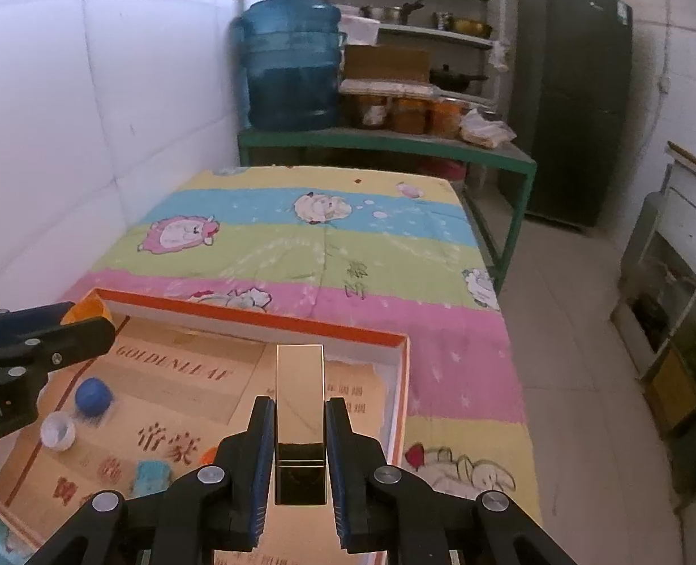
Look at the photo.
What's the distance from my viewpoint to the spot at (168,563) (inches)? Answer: 1.5
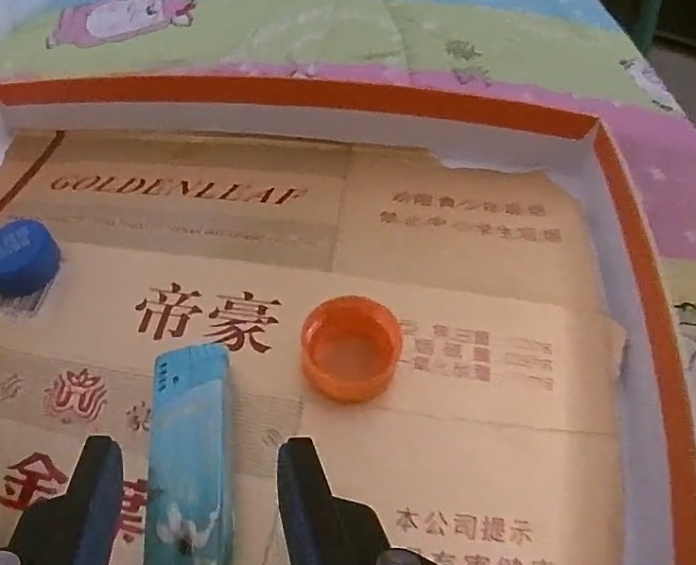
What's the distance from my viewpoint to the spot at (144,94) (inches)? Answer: 9.9
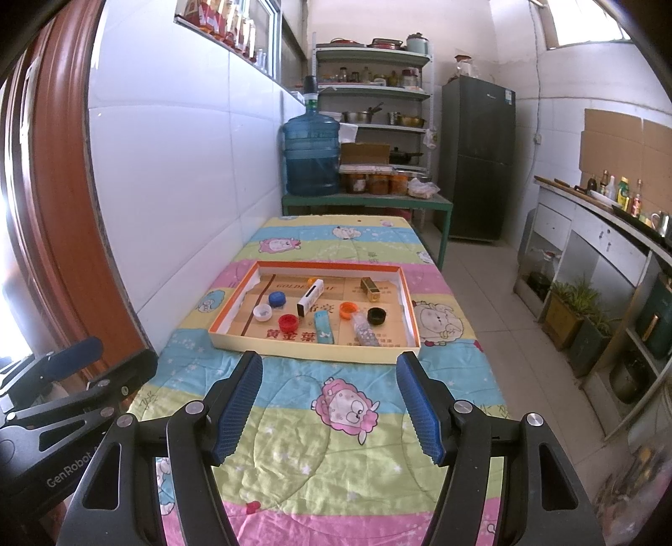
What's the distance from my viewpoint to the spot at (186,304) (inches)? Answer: 17.1
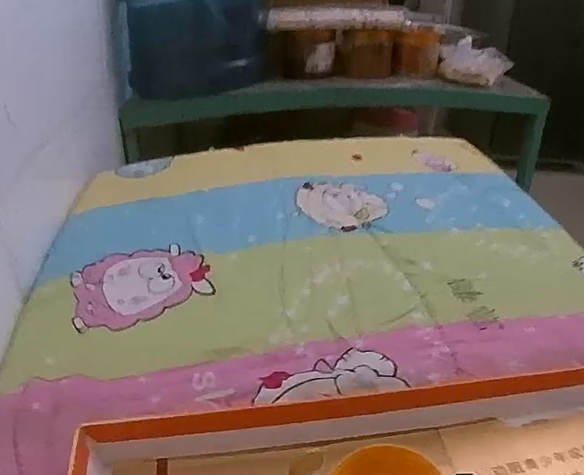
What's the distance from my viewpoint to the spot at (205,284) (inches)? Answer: 14.5
